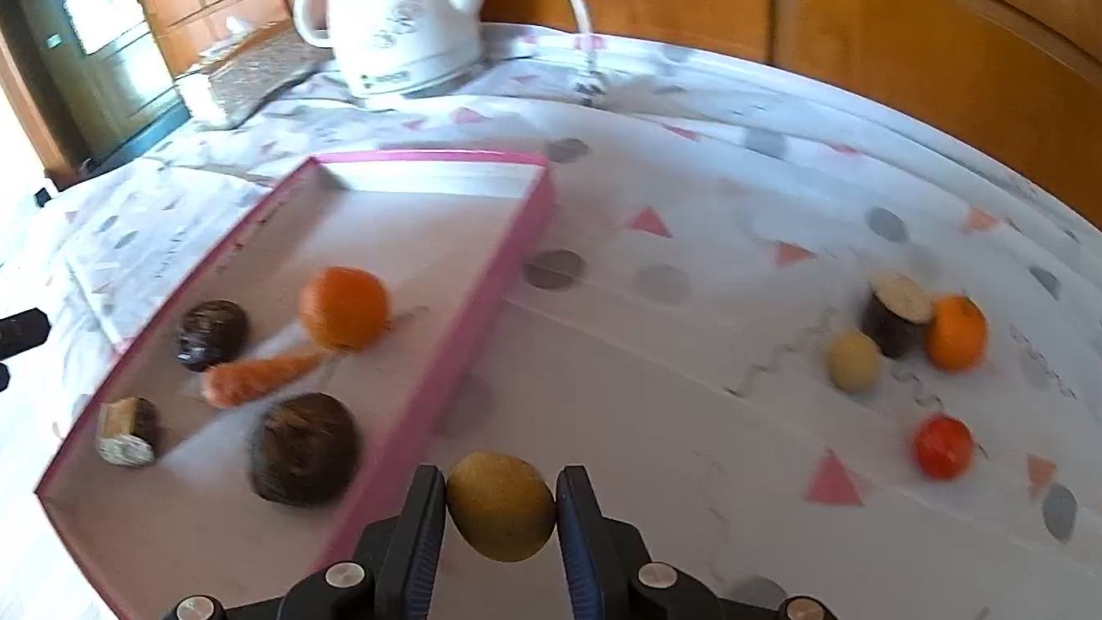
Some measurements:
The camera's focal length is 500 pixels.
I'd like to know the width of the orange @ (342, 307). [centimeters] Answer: 4.2 centimeters, roughly.
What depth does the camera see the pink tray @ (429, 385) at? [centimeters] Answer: 18.6 centimeters.
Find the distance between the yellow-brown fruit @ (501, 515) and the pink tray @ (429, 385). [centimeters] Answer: About 8.5 centimeters.
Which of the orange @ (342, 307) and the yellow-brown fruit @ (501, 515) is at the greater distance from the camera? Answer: That would be the orange.
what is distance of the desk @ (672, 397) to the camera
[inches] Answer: Its depth is about 7.7 inches.
